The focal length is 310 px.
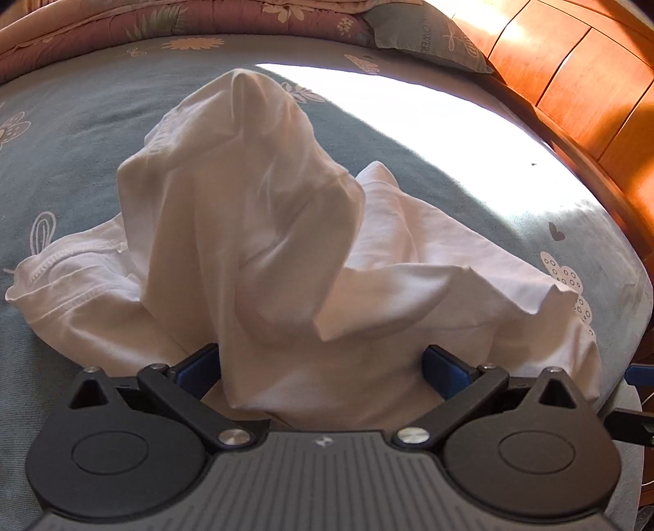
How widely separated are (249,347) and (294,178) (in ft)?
0.22

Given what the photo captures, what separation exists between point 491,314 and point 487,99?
876 millimetres

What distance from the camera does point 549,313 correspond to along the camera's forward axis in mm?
133

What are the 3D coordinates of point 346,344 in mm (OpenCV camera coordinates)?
(9, 27, 119)

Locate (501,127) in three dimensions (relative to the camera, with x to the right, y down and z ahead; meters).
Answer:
(0.404, -0.340, 0.552)

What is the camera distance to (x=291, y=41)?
0.60m

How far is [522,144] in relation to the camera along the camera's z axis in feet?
1.75

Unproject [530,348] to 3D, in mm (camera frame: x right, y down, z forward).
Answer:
(110, 39, 134)

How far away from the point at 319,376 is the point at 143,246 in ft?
0.36

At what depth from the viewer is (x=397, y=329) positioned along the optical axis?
12.1 centimetres

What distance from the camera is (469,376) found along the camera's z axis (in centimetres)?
9.5

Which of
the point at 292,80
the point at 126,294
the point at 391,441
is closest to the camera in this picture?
the point at 391,441

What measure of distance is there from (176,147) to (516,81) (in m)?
1.04

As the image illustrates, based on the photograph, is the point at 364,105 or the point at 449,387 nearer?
the point at 449,387

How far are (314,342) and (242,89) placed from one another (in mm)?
115

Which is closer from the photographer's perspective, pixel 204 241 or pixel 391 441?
pixel 391 441

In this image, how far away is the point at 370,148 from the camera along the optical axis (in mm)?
329

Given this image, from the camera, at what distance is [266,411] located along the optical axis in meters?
0.11

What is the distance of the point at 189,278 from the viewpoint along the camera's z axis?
0.12 metres

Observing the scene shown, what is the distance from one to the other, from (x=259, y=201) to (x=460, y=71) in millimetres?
1056

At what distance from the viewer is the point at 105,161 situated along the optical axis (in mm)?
229

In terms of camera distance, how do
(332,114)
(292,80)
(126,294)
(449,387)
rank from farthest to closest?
(292,80)
(332,114)
(126,294)
(449,387)

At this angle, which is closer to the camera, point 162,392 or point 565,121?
point 162,392
